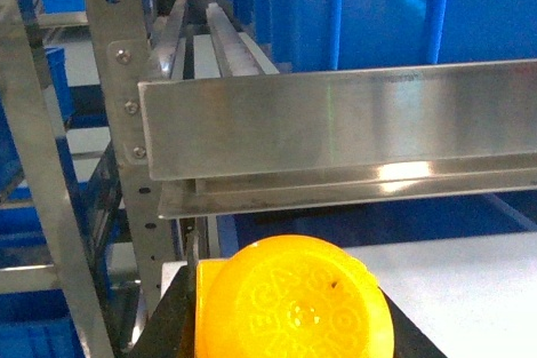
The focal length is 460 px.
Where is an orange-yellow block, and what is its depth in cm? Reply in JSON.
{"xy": [296, 331], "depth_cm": 6.6}
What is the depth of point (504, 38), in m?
0.303
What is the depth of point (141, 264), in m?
0.561
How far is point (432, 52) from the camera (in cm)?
30.1
